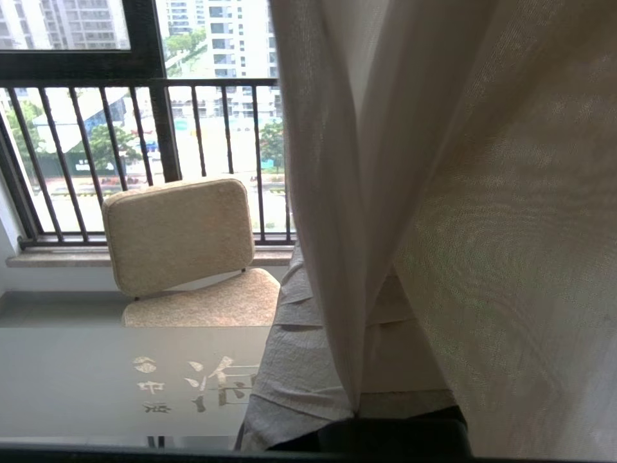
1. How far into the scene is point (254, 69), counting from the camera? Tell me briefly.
Approximately 1.75 m.
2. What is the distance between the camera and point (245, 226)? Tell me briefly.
I'd say 1.69 m.
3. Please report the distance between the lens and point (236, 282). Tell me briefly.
That's 1.68 m.
